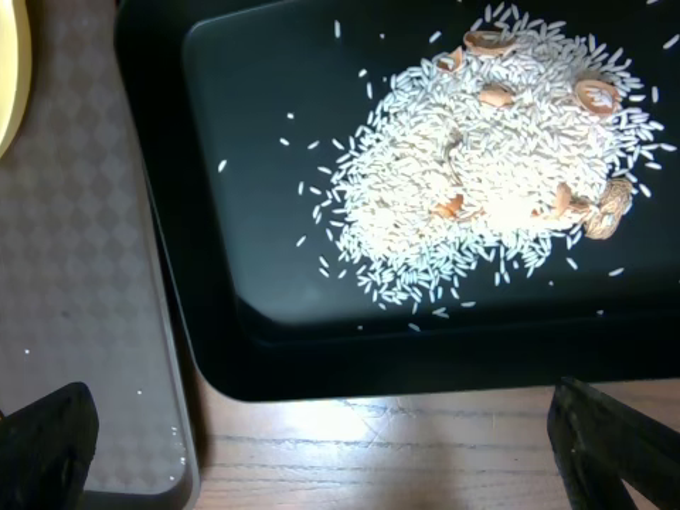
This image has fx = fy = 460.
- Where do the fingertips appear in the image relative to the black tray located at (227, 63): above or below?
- Below.
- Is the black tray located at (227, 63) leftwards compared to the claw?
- Yes.
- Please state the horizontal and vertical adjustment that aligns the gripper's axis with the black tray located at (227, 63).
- Left by 4.1 centimeters, up by 6.3 centimeters.
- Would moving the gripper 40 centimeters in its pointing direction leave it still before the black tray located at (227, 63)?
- No.
